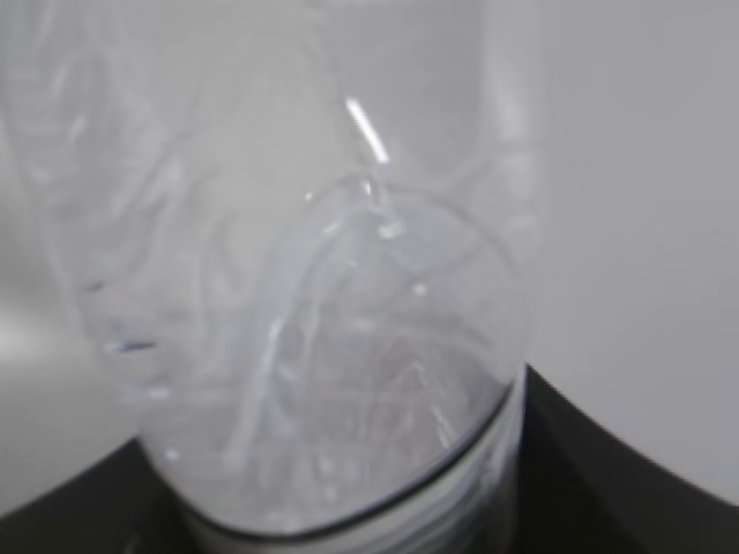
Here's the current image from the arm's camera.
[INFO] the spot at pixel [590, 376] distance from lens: 304 mm
